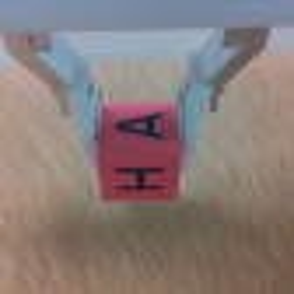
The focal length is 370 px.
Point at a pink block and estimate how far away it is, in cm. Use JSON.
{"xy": [141, 145], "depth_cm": 16.1}
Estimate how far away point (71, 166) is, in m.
0.22
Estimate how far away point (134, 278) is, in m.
0.17
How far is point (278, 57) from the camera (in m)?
0.33
